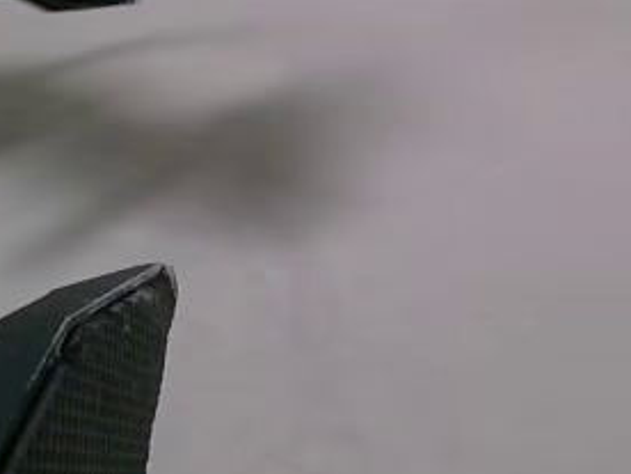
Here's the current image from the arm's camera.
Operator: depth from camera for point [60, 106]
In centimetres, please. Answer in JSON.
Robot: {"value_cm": 38.6}
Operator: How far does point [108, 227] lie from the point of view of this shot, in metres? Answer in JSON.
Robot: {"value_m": 0.324}
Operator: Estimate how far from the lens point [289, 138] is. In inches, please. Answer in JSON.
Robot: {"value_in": 14.2}
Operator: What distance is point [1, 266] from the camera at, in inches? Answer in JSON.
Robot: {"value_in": 12.2}
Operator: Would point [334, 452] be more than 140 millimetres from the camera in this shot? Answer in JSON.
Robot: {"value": true}
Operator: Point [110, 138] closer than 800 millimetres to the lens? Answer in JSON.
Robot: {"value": true}
